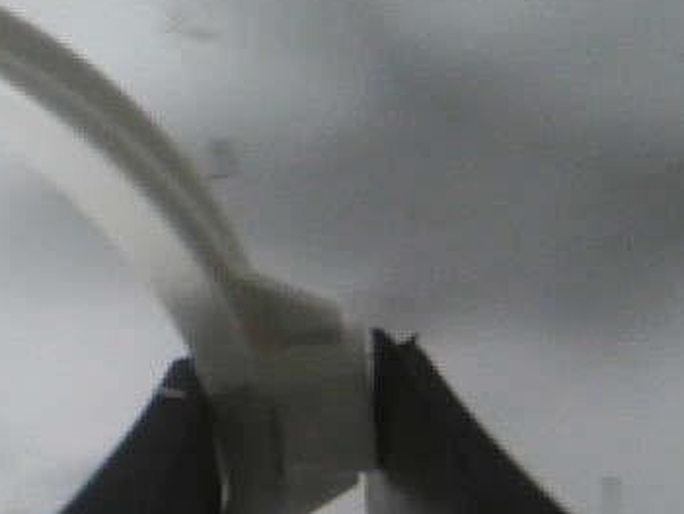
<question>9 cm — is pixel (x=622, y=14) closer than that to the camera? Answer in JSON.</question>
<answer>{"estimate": false}</answer>
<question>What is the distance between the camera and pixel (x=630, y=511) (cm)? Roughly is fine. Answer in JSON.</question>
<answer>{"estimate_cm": 23}</answer>
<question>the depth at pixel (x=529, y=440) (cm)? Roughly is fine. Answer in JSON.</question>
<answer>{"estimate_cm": 22}</answer>
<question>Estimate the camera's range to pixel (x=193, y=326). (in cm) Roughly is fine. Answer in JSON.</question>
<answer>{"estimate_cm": 10}</answer>
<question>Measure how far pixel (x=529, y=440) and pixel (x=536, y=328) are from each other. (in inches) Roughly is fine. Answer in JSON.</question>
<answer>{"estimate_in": 1}</answer>
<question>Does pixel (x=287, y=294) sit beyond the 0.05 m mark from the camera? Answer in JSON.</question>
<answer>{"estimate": true}</answer>
